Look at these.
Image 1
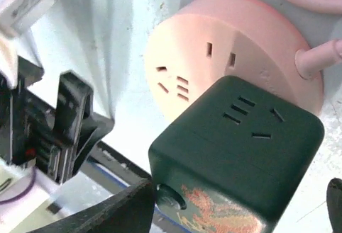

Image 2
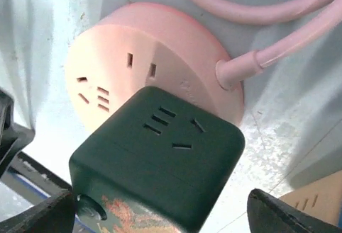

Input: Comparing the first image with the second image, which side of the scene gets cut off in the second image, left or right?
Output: left
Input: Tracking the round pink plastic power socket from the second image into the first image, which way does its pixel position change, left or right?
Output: right
